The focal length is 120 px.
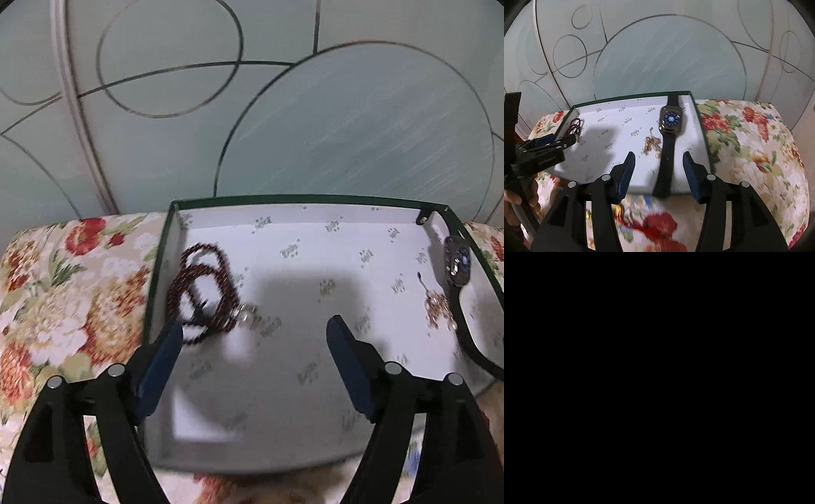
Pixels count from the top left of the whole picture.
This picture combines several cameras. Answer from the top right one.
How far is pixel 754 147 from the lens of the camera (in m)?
0.181

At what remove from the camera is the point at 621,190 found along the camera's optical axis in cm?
7.0

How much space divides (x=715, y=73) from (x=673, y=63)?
0.388ft

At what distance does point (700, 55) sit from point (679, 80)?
0.301 feet

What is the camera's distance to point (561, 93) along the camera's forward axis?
33.0 centimetres

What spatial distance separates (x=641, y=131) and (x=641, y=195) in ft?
0.406

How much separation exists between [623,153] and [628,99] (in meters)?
0.133

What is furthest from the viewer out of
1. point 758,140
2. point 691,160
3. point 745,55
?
point 745,55

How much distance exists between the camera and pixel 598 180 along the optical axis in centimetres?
7.0

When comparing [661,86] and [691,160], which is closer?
[691,160]

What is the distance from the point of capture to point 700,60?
0.256 m

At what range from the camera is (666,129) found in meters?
0.202

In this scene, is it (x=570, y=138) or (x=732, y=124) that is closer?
(x=570, y=138)

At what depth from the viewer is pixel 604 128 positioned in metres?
0.253

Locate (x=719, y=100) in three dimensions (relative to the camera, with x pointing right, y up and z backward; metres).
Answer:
(0.158, 0.064, -0.285)

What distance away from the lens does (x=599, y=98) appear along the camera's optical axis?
353 mm

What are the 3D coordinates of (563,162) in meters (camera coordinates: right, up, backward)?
(-0.212, -0.085, -0.193)
